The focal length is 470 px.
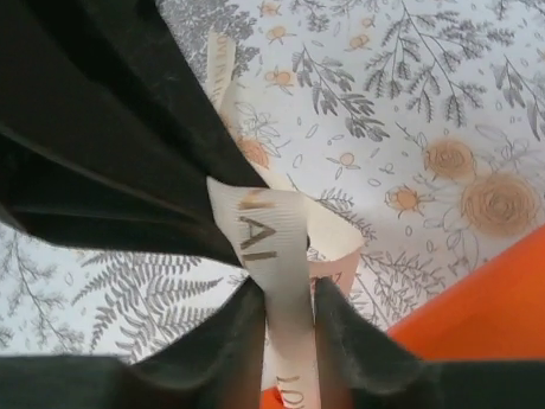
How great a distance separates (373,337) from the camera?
0.091 meters

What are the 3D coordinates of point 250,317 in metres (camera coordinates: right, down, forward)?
(-0.005, 0.026, 0.106)

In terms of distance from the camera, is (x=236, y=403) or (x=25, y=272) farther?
(x=25, y=272)

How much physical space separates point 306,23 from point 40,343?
0.307 metres

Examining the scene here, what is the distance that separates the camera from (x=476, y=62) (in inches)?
12.26

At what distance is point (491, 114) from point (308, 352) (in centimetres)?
22.5

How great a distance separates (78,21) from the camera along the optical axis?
0.091 metres

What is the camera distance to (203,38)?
0.402 meters

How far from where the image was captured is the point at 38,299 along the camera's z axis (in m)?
0.338

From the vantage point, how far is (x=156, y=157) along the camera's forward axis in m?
0.108

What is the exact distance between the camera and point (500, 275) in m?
0.170

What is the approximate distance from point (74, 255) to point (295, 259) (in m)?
0.268

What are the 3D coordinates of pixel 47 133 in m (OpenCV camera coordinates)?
(-0.042, -0.013, 0.089)

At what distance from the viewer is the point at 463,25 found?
1.074 feet

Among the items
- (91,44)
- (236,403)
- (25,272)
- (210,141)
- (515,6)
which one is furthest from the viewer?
(25,272)

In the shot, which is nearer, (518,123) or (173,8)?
(518,123)

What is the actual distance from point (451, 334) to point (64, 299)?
26.9 cm

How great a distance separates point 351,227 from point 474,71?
137 mm

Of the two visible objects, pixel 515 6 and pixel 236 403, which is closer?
pixel 236 403

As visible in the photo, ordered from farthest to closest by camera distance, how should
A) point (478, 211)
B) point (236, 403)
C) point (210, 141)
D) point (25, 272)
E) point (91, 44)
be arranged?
1. point (25, 272)
2. point (478, 211)
3. point (210, 141)
4. point (91, 44)
5. point (236, 403)

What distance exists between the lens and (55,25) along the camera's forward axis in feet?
0.293

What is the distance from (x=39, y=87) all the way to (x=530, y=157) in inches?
10.67

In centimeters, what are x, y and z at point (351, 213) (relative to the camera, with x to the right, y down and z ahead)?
(5.0, 0.6, 29.2)
